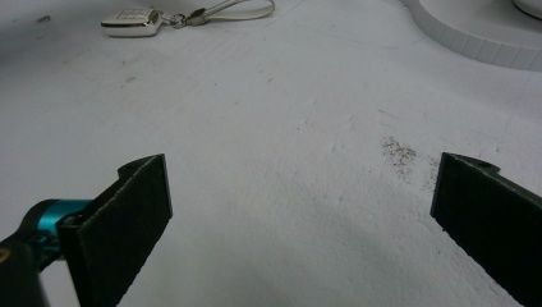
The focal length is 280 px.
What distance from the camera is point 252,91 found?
8.22 inches

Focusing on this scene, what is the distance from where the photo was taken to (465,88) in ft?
0.590

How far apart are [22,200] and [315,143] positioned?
19.0cm

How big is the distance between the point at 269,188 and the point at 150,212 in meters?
0.081

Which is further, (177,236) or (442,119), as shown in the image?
(442,119)

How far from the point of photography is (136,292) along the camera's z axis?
131mm

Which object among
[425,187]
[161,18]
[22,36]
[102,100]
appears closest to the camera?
[425,187]

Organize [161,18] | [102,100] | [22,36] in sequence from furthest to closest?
[22,36]
[161,18]
[102,100]

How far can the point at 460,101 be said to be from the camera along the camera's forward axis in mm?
174

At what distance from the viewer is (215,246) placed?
0.459ft

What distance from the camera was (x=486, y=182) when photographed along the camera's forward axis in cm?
7.2

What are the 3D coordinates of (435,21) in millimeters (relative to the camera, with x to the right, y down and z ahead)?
(126, -101, 211)

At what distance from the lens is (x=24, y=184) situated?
7.28 inches

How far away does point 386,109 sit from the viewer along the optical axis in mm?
179

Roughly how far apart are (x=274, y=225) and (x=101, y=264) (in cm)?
9.1

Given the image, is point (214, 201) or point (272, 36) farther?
point (272, 36)

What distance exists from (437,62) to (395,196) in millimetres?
120

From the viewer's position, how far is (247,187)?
0.518 ft

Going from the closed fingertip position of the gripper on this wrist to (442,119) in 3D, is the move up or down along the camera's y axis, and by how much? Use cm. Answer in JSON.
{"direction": "up", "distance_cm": 2.7}

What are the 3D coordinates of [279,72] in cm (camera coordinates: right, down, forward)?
(0.7, -6.4, 21.9)

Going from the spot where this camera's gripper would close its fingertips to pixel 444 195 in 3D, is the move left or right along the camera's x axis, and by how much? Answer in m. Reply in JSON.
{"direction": "right", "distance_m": 0.046}

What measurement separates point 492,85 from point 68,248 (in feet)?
0.757

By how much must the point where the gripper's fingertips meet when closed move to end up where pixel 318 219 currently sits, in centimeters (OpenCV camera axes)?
(1.6, 2.7, 2.8)

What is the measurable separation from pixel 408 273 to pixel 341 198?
1.74 inches

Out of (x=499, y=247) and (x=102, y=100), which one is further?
(x=102, y=100)

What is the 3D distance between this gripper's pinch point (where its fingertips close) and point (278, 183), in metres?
0.046

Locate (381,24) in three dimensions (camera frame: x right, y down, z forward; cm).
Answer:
(9.6, -11.1, 23.9)
